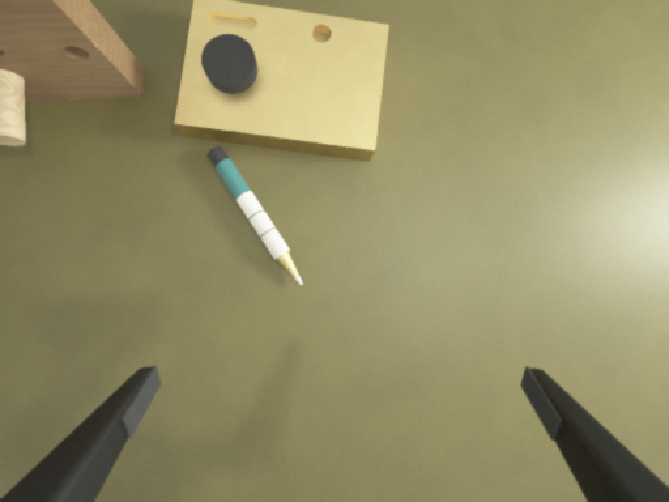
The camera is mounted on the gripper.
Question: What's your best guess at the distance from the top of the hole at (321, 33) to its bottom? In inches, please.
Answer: 0.4

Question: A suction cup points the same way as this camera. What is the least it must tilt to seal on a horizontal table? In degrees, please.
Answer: 5

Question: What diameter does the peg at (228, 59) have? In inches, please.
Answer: 1.6

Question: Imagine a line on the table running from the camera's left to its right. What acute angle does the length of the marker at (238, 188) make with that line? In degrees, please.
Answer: 57

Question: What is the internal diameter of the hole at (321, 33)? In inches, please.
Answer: 0.6

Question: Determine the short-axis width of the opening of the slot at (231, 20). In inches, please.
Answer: 0.4

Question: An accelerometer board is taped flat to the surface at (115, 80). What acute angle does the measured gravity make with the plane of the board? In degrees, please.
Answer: 0

